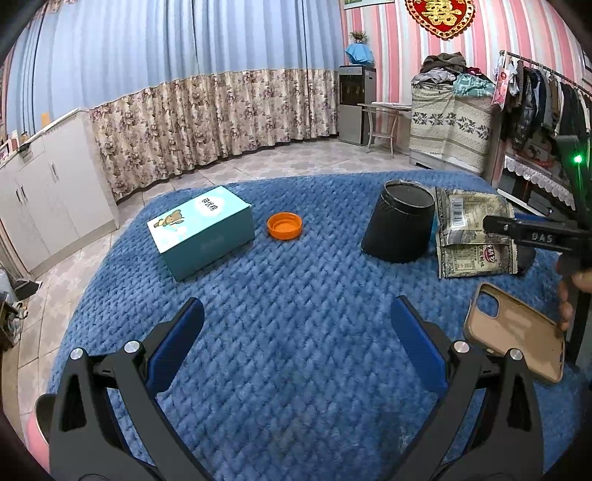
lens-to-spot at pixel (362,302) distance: 0.19 m
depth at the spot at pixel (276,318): 0.18 m
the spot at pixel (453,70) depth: 1.21 m
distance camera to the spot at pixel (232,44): 1.60 m
